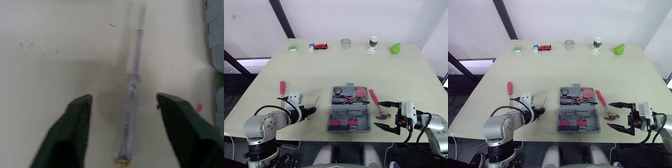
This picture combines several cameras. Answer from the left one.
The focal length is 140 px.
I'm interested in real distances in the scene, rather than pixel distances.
> If I drew a straight line from the point at <111, 157> to the point at <211, 25>, how long would it be?
Measured point to point, the point at <111, 157> and the point at <211, 25> are 14.8 cm apart.
> The point at <192, 39> from the point at <154, 62>, distance?
Between the point at <192, 39> and the point at <154, 62>, the distance is 4.7 cm.
> Which is closer to the camera if you compare the point at <192, 39> and the point at <111, 157>?
Between the point at <192, 39> and the point at <111, 157>, the one more in the foreground is the point at <111, 157>.
> From where this photo was taken, how far away is the point at <145, 64>?
The point at <145, 64> sits 12.3 cm from the camera.
